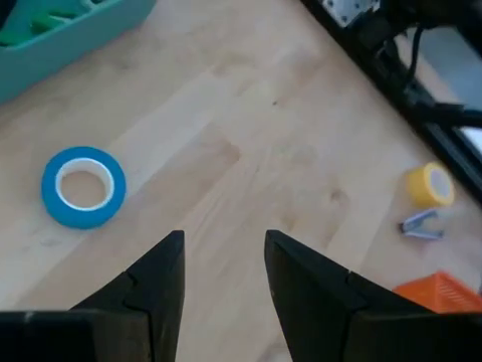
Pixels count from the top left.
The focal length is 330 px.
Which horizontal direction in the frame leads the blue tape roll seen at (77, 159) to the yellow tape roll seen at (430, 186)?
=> right
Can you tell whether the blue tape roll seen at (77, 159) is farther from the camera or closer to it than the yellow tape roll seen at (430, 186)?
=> closer
